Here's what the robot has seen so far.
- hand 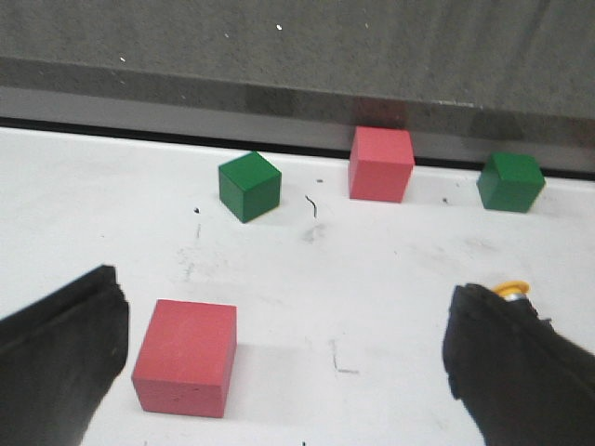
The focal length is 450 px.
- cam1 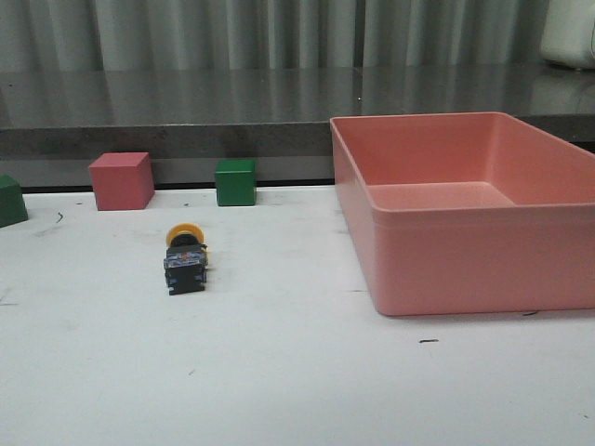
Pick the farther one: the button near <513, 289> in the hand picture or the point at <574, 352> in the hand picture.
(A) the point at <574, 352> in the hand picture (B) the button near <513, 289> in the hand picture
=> B
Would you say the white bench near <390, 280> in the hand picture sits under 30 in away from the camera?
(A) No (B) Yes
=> B
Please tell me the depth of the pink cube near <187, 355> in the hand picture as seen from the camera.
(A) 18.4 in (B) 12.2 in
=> B
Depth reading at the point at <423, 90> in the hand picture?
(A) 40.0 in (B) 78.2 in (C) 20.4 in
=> C
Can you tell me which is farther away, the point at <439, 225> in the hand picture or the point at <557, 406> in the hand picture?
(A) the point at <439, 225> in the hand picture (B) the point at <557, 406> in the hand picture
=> A
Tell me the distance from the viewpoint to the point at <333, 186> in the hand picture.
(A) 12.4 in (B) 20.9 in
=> B
